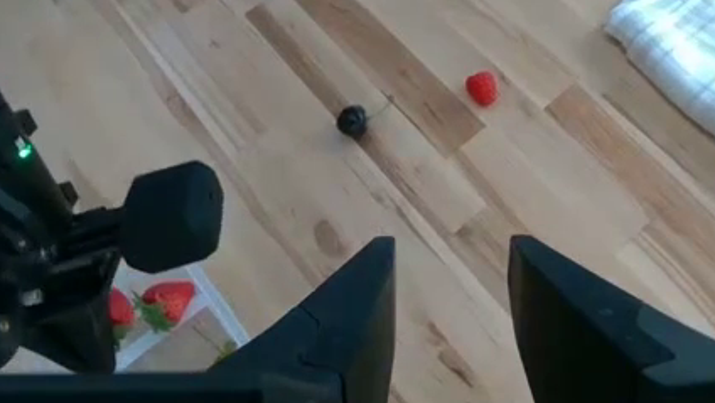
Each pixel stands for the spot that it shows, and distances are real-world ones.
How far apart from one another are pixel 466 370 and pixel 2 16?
1.778ft

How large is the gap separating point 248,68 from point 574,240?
309 millimetres

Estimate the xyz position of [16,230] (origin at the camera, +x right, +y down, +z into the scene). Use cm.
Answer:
(-13.9, 1.1, 23.9)

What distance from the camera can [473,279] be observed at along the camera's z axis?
0.40m

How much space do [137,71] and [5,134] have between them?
27.9 centimetres

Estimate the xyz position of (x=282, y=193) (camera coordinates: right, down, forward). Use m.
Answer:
(-0.058, -0.007, 0.445)

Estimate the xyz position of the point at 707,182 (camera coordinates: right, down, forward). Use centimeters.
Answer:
(26.5, -1.3, 39.2)

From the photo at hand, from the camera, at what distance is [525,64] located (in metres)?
0.45

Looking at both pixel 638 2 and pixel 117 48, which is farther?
pixel 117 48

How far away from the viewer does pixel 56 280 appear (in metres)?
0.27

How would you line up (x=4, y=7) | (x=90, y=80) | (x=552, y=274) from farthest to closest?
(x=4, y=7)
(x=90, y=80)
(x=552, y=274)

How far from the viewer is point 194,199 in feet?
0.87

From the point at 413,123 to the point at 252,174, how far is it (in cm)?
13.8

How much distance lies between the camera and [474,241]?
1.336 feet

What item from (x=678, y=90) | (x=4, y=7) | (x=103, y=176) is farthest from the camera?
(x=4, y=7)

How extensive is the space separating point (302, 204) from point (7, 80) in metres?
0.31

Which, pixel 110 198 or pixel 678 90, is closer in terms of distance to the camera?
pixel 678 90

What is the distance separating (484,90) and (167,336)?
304 mm

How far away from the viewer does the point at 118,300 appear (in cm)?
42.4

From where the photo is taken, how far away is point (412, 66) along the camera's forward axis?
1.518ft

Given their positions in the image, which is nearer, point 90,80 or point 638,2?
point 638,2

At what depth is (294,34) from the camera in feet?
1.62

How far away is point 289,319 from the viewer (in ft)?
0.24
